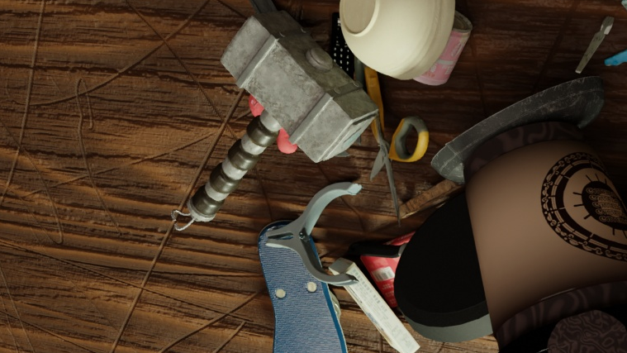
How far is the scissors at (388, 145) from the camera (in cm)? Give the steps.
Edges: (377, 73), (399, 223)
Actual span across the view ≈ 18.1 cm
Span in pixels = √((399 - 377)² + (223 - 73)²) = 152 px
Focal length ≈ 760 px
Depth = focal length · actual span / span in pixels = 760 · 18.1 / 152 = 90.5 cm
